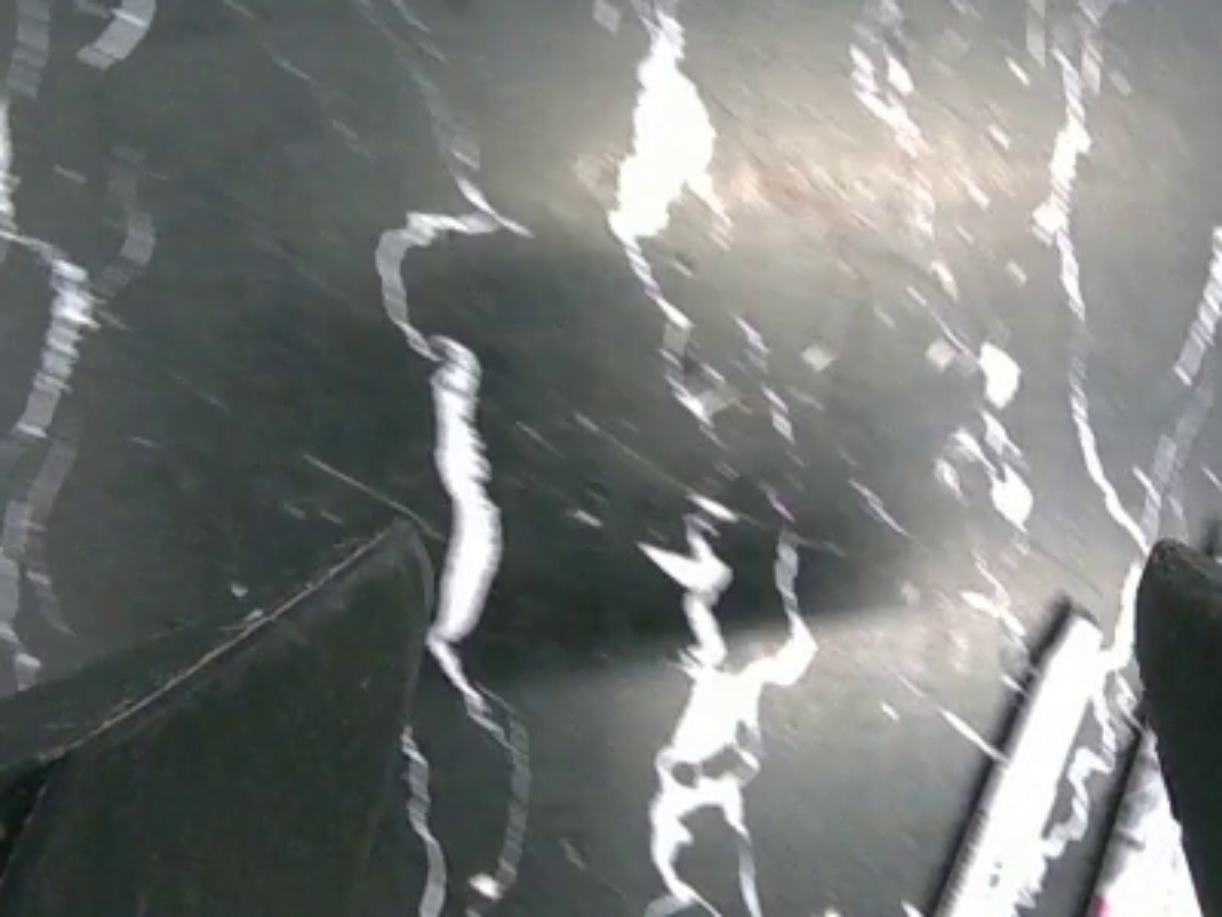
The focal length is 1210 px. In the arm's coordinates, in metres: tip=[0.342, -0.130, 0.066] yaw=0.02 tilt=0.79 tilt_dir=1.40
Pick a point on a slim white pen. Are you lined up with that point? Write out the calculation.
Slim white pen: pixel (1015, 802)
Spot straight below the gripper: (720, 487)
Error right in the image ≈ 0.053 m
Error up in the image ≈ -0.058 m
Image right, in the arm's axes = (cos(yaw), sin(yaw)) = (cos(0.02), sin(0.02)) = (1.000, 0.020)
Image up, in the arm's axes = (-sin(yaw), cos(yaw)) = (-0.020, 1.000)
Move = error right × image right + error up × image up = 0.053 × (1.000, 0.020) + (-0.058) × (-0.020, 1.000) = (0.054, -0.057) m
Goal = tip + move = (0.342, -0.130) + (0.054, -0.057) = (0.396, -0.187) m
Distance to move = √(0.054² + (-0.057)²) = 0.079 m
Lined up (within 0.02 m)? 0.079 ≥ 0.02, so no
